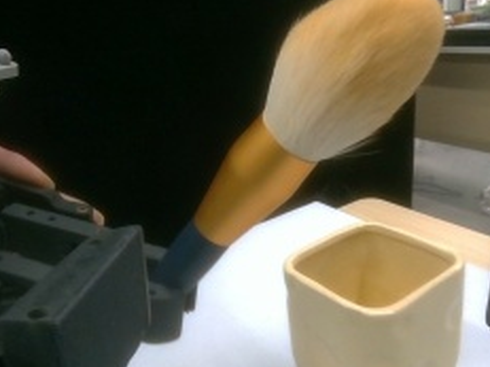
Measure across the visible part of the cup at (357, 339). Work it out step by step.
Actual span ≈ 9.5 cm
Endpoints: (291, 339), (459, 339)
Span in pixels = 459 − 291 = 168 px
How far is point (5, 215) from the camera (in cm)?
19.5
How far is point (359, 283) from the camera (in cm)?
31.7
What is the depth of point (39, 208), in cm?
20.7
